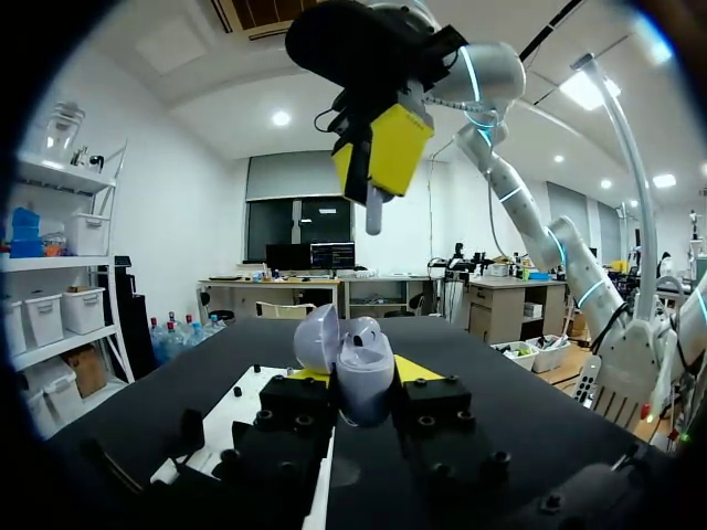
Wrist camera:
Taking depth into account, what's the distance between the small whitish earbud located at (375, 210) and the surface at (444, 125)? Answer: around 2.73 metres
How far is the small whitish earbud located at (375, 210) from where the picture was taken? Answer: around 0.10 metres
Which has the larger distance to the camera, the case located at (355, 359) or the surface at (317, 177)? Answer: the surface at (317, 177)
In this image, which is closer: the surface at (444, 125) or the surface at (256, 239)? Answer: the surface at (444, 125)
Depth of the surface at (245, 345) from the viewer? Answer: around 0.46 metres
